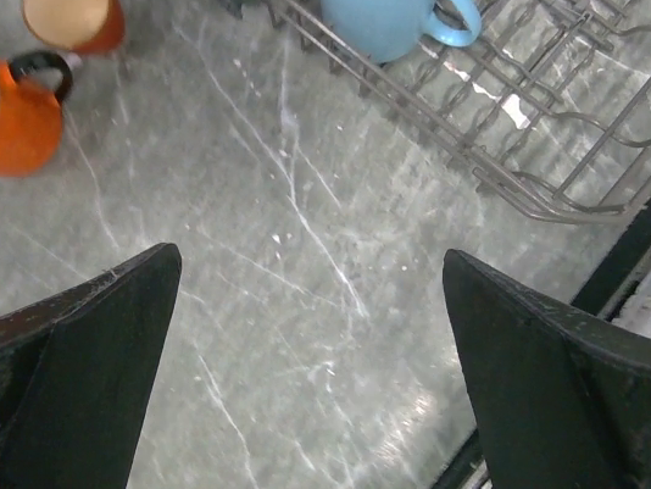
Input: Should the robot shift its gripper right or left to close the space between the gripper and the rack at (568, 123)?
Output: right
Input: Holding the gripper in place, does the small orange mug at (70, 6) have to shift left to align with it horizontally? (yes/no)
Output: No.
Input: Are the fingers to the left of the dark handle at (35, 61)? (yes/no)
Output: No.
Input: Down or up: in the picture, where is the rack at (568, 123) compared with the small orange mug at (70, 6)?
Output: down
Input: If the gripper were moved 100 mm forward, would its fingertips pass beyond the dark handle at (35, 61)? (yes/no)
Output: No.
